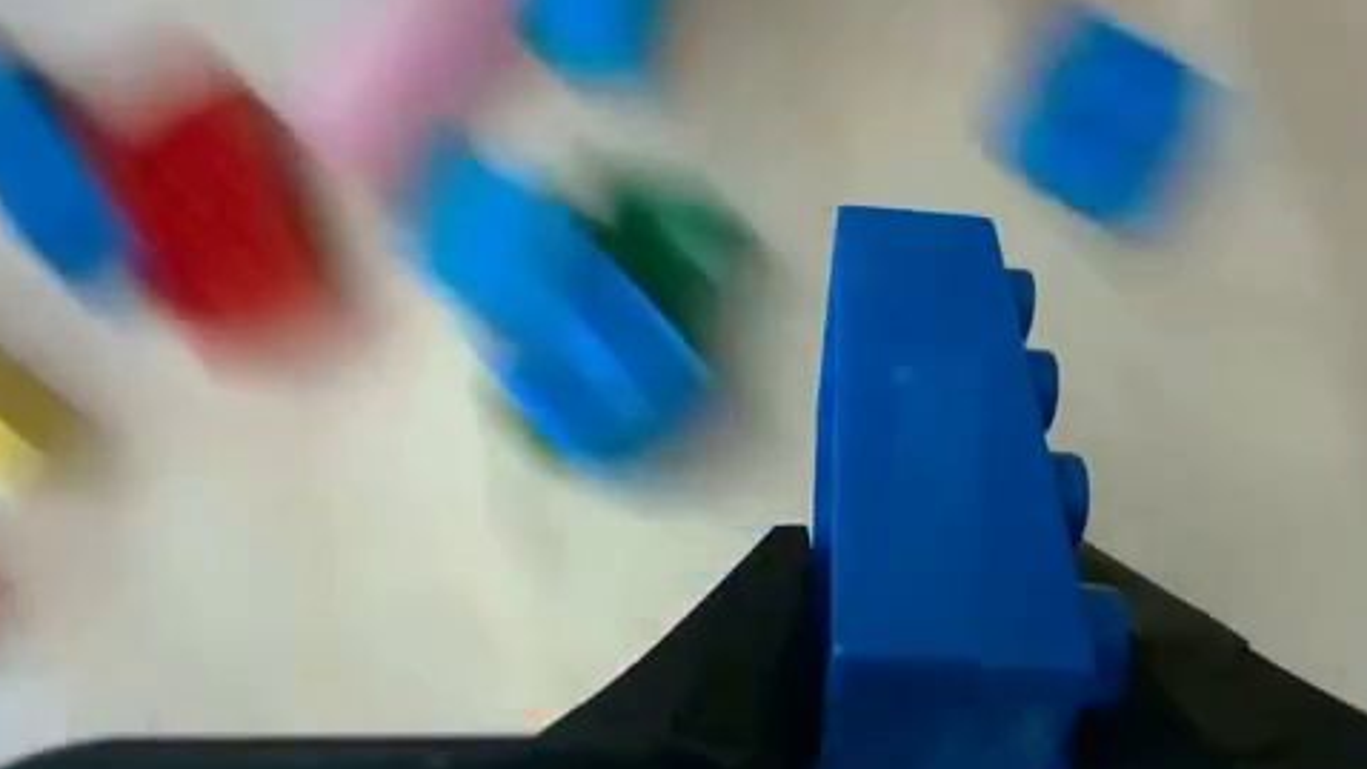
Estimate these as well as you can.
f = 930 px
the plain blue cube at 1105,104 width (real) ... 1.4 in.
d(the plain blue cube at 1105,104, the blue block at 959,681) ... 6.0 in.
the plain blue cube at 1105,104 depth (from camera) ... 7.3 in.
